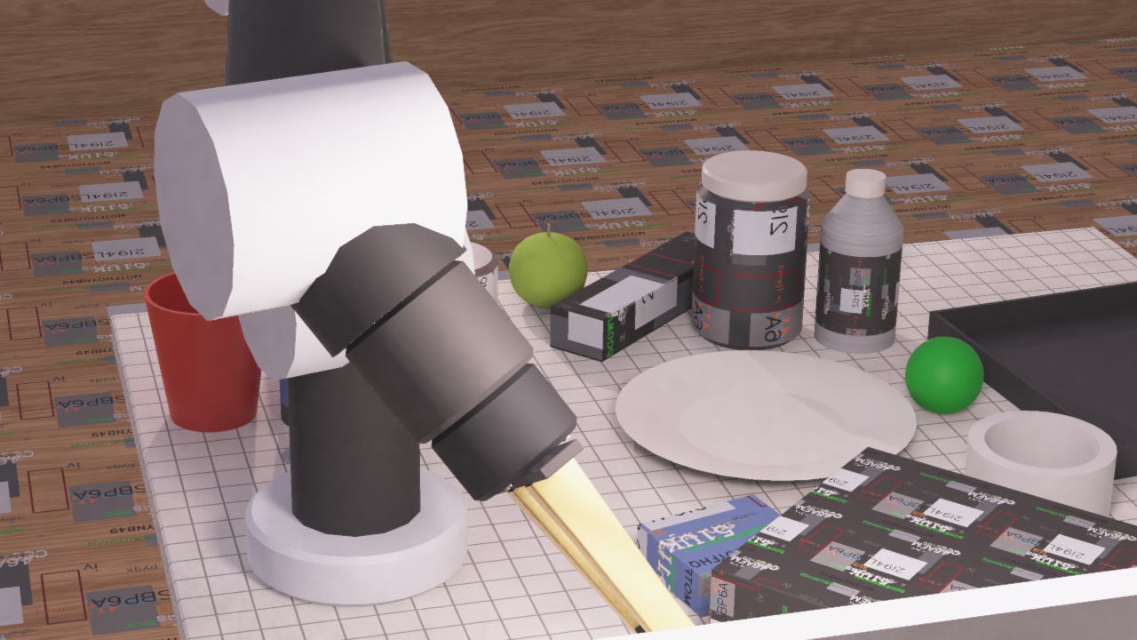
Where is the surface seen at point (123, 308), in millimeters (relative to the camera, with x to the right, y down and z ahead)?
(-775, -19, 3945)

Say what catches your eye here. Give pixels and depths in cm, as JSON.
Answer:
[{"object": "cup", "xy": [201, 362], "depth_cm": 157.6}, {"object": "ball", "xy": [944, 375], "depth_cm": 162.0}]

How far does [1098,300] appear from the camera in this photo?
1824 mm

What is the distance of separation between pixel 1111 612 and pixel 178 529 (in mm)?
732

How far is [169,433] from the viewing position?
5.263 ft

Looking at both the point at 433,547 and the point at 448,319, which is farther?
the point at 433,547

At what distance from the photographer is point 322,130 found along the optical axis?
1032mm

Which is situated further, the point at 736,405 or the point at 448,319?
the point at 736,405

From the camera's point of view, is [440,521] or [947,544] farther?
[440,521]

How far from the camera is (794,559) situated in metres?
1.28

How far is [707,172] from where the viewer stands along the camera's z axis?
5.652ft

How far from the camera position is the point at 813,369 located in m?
1.69

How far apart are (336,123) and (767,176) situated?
2.381 ft

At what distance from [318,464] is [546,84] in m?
3.85

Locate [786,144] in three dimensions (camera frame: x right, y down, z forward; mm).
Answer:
(465, -374, 4820)

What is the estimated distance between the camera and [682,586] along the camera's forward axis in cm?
139.5

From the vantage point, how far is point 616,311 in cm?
172.9

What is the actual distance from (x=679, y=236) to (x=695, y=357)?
0.20 metres
